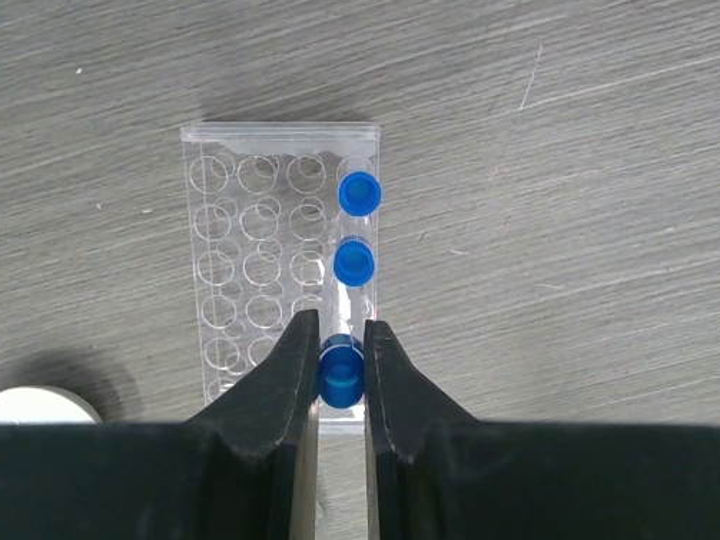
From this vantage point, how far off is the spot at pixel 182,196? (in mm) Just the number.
250
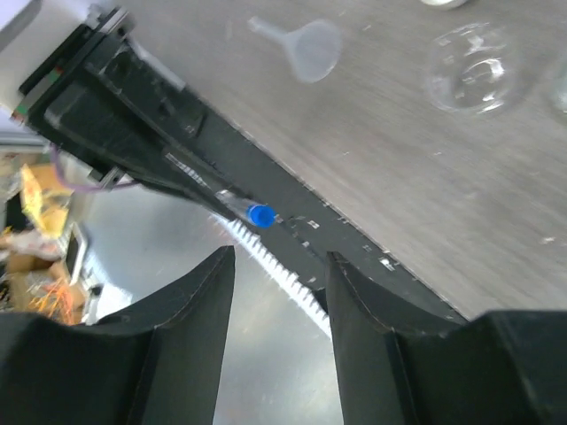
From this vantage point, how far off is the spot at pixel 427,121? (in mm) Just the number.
316
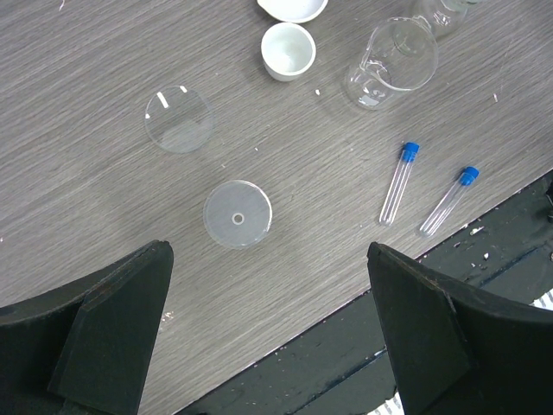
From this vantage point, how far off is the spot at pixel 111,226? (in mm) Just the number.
304
